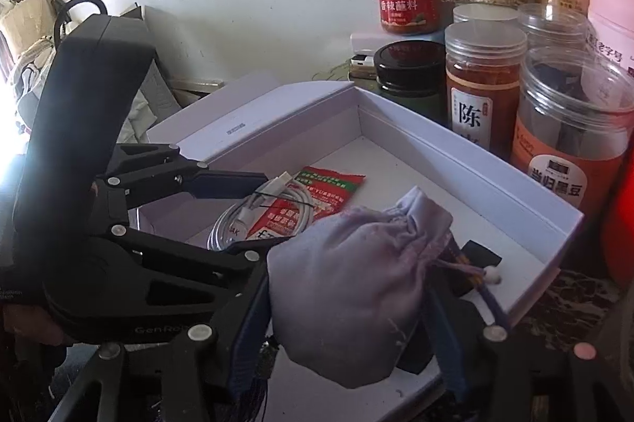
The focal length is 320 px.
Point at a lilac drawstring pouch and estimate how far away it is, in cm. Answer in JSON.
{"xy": [346, 282], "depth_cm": 9.6}
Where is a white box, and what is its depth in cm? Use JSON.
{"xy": [337, 126], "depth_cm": 30.4}
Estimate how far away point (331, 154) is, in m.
0.312
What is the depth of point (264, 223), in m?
0.251
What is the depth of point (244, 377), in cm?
6.8
